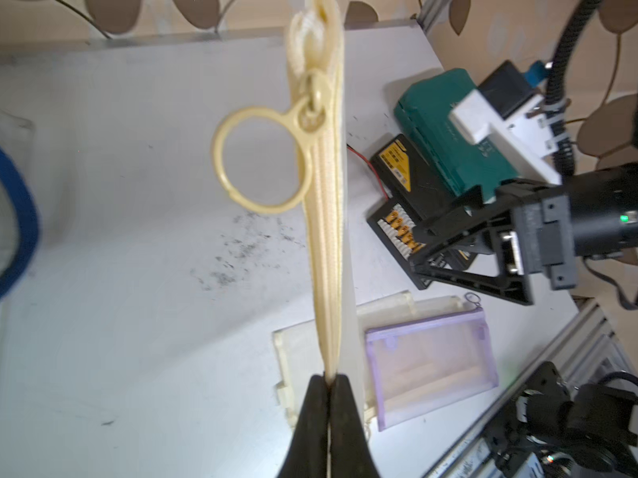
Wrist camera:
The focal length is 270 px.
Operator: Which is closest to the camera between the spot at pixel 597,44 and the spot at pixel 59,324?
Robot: The spot at pixel 59,324 is nearer.
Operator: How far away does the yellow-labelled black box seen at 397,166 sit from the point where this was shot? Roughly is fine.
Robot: Roughly 18 inches from the viewpoint.
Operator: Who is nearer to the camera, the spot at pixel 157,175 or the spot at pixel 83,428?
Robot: The closer one is the spot at pixel 83,428.
